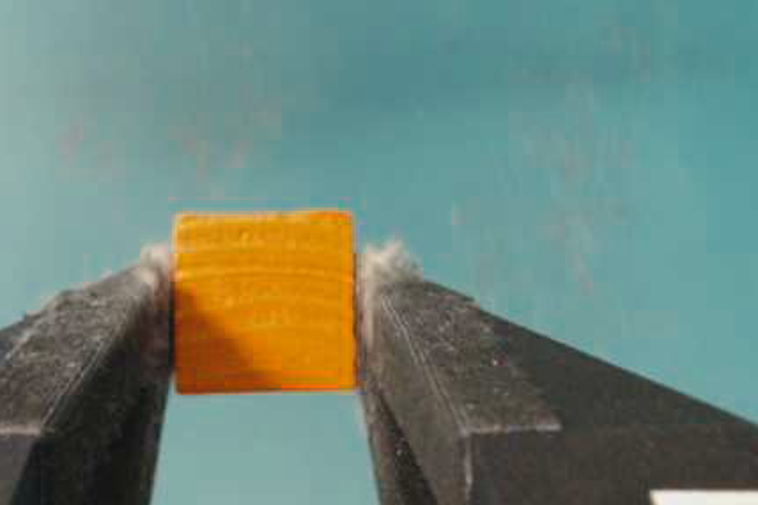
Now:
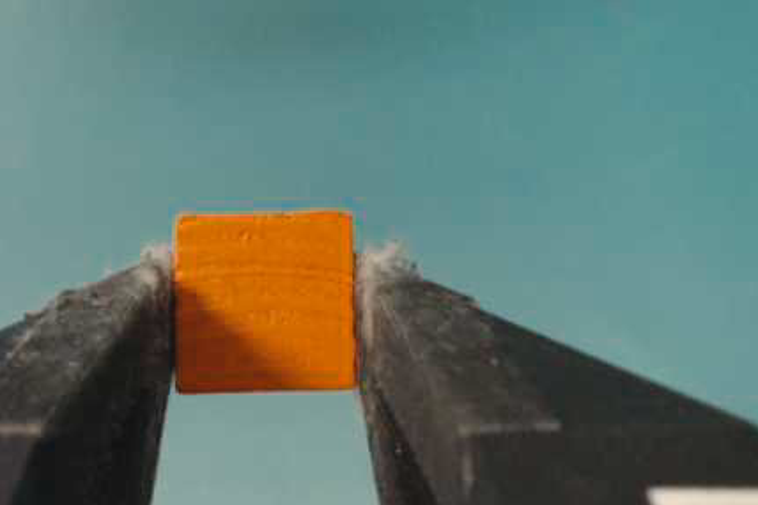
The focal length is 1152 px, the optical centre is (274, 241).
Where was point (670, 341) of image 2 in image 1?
out of view
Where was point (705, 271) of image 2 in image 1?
out of view
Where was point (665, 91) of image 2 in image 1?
out of view
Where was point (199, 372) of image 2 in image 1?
moved
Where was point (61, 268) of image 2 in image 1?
out of view
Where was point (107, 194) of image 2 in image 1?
out of view
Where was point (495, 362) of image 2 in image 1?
on the gripper
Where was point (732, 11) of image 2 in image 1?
out of view
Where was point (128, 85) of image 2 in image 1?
out of view
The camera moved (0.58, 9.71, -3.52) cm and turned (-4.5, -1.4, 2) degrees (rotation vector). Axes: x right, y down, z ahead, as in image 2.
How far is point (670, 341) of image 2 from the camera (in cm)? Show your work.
In image 1: out of view, so can't triangulate
Estimated depth ≈ 32.0 cm
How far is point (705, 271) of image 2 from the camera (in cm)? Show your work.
In image 1: out of view, so can't triangulate
Estimated depth ≈ 32.1 cm
